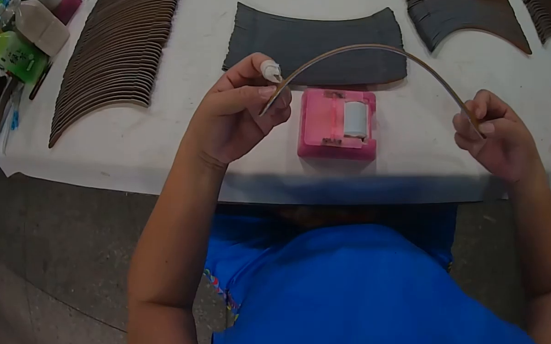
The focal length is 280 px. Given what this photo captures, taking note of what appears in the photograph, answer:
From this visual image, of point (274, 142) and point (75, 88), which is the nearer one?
point (274, 142)

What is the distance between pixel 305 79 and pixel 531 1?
0.682m

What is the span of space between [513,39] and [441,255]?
1.627 feet

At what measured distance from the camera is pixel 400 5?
1.425 ft

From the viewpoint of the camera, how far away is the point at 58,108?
488 mm

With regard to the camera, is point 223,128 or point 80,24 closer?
point 223,128

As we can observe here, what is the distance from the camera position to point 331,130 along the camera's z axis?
381mm

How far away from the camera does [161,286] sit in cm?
29.3

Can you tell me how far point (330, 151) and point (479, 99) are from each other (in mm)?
214

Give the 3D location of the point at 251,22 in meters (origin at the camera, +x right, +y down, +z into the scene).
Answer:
(-0.048, -0.270, 0.460)

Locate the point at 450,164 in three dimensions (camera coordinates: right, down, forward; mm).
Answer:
(275, -6, 382)

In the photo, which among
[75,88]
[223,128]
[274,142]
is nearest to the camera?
[223,128]

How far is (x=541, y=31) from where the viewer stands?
379 mm

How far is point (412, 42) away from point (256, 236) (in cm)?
48.0

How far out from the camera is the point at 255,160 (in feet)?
1.372

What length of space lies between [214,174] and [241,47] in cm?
25.1

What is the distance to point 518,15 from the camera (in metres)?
0.391

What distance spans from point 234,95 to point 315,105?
0.510 ft

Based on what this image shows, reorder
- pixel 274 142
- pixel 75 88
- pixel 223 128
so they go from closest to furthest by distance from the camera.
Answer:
pixel 223 128 < pixel 274 142 < pixel 75 88

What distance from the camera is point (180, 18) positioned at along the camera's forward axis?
490 millimetres

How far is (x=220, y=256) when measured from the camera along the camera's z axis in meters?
0.520

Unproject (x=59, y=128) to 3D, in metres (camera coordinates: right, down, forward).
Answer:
(-0.478, -0.080, 0.478)

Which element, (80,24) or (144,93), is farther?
(80,24)
